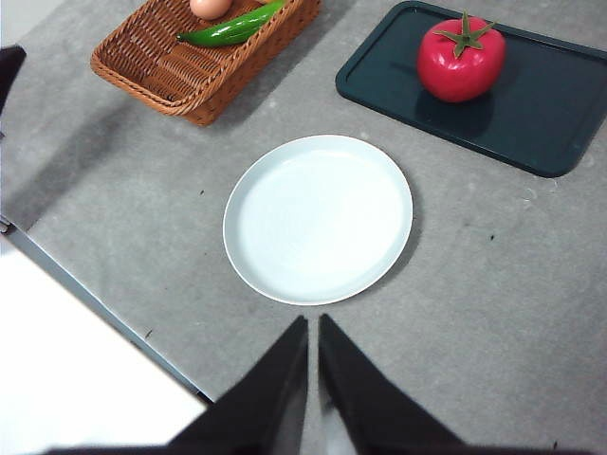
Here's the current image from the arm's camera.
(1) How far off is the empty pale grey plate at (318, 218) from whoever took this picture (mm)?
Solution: From the lens, the empty pale grey plate at (318, 218) is about 422 millimetres away.
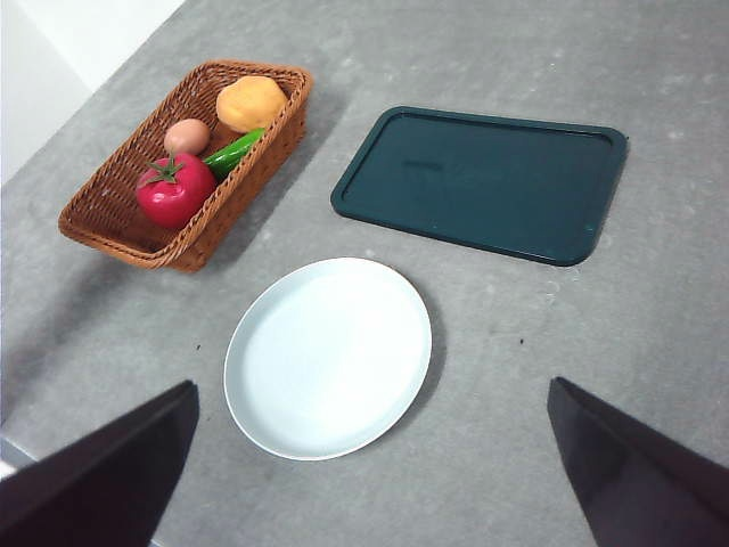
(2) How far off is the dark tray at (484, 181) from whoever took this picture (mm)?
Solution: From the lens, the dark tray at (484, 181) is about 511 millimetres away.
